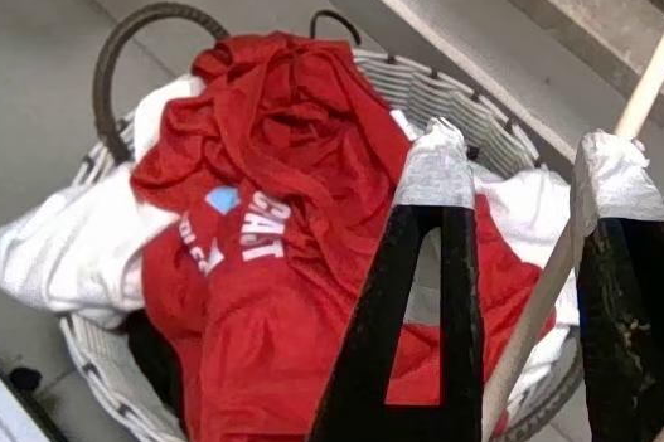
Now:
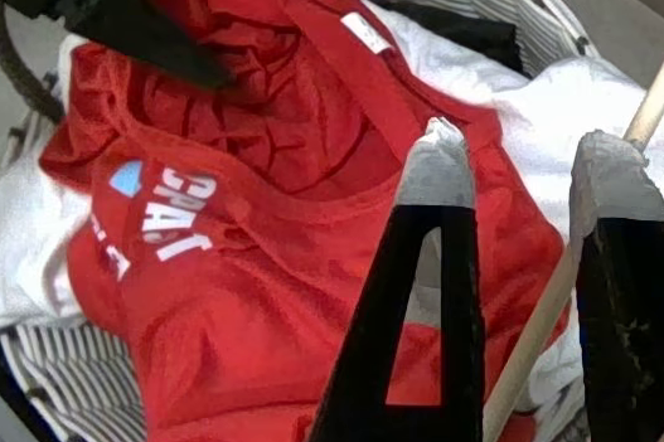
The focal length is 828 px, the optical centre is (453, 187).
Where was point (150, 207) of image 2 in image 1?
[248, 216]
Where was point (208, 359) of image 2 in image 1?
[268, 342]
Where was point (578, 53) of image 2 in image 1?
[536, 167]
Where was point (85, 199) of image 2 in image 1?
[168, 212]
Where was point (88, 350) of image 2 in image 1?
[111, 352]
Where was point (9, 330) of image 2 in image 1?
[69, 316]
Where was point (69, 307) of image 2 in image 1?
[131, 300]
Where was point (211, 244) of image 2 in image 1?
[283, 254]
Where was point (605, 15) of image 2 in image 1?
hidden
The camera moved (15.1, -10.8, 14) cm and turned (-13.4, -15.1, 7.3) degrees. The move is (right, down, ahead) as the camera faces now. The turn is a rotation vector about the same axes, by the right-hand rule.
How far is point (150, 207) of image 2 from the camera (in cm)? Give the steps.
Match in image 1: (248, 216)
Lens distortion: small
Without the rotation = (248, 216) rotated by (13.4, 15.1, -7.3) degrees = (462, 33)
Parallax in x = 462 − 150 = 312 px
Pixels from centre = 462 − 453 = 9 px
Depth = (focal length × move right − pixels from centre × move ahead) ÷ parallax = (828 × 15.1 − 9 × 14) ÷ 312 = (12502.8 − 126) ÷ 312 = 12376.8 ÷ 312 = 39.7 cm
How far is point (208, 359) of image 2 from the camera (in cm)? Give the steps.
Match in image 1: (268, 342)
Lens distortion: small
Without the rotation = (268, 342) rotated by (13.4, 15.1, -7.3) degrees = (499, 152)
Parallax in x = 499 − 208 = 291 px
Pixels from centre = 499 − 453 = 46 px
Depth = (focal length × move right − pixels from centre × move ahead) ÷ parallax = (828 × 15.1 − 46 × 14) ÷ 291 = (12502.8 − 644) ÷ 291 = 11858.8 ÷ 291 = 40.8 cm
